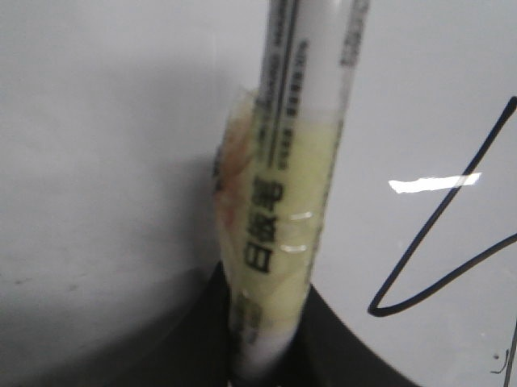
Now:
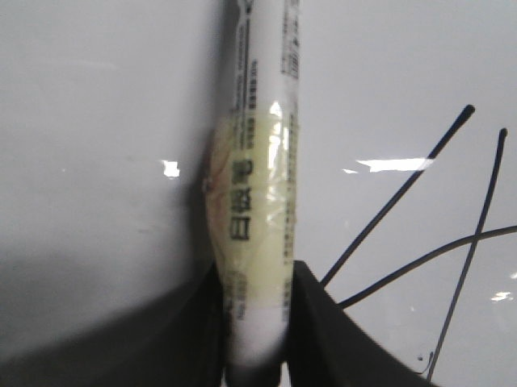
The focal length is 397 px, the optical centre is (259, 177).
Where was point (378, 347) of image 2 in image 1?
on the gripper
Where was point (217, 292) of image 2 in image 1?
on the gripper
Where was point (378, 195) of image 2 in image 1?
[424, 208]
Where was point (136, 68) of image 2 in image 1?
[206, 114]
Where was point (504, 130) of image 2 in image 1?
out of view
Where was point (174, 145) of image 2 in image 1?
hidden
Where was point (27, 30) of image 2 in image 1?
[122, 92]
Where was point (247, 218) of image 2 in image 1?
moved
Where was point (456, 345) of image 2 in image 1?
out of view
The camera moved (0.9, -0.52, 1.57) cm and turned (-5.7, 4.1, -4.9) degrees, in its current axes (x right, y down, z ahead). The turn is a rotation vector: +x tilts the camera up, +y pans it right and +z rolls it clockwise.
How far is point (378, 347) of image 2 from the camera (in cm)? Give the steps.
Match in image 1: it moves with the camera, so can't triangulate
Depth by eye ≈ 7.3 cm
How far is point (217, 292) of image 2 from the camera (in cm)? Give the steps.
Match in image 1: it moves with the camera, so can't triangulate
Depth by eye ≈ 9.2 cm
